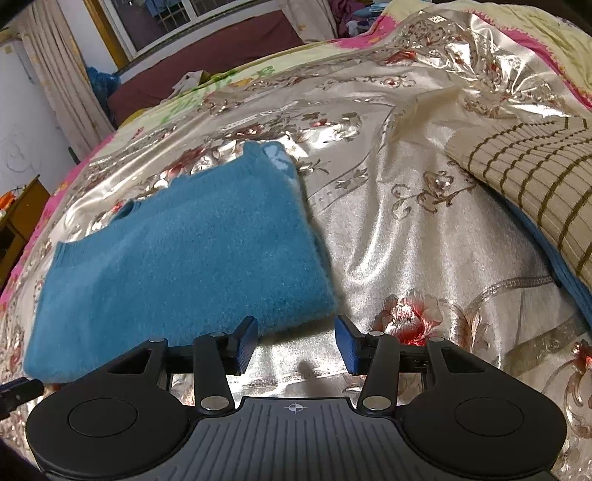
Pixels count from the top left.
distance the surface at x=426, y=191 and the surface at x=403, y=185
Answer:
I'd say 2.3cm.
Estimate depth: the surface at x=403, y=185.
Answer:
23.7cm or so.
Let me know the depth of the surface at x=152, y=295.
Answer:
About 22.4cm from the camera.
